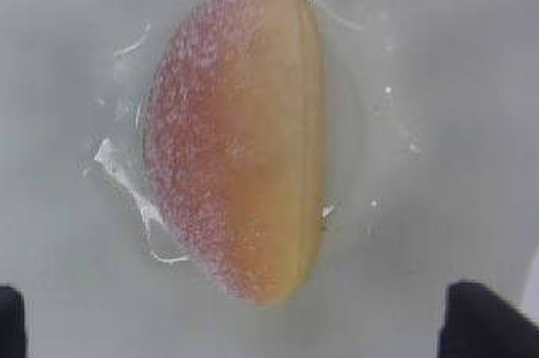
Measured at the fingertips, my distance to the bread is 0.136 m.
